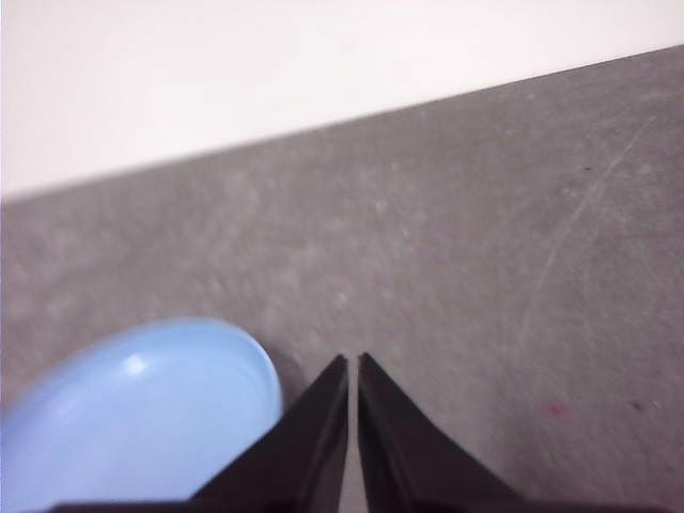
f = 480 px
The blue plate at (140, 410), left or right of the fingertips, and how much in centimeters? left 13.5 cm
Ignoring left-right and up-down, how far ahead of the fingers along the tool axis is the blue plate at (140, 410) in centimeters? 14.8 cm
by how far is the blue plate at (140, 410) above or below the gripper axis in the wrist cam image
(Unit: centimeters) down 13.3 cm
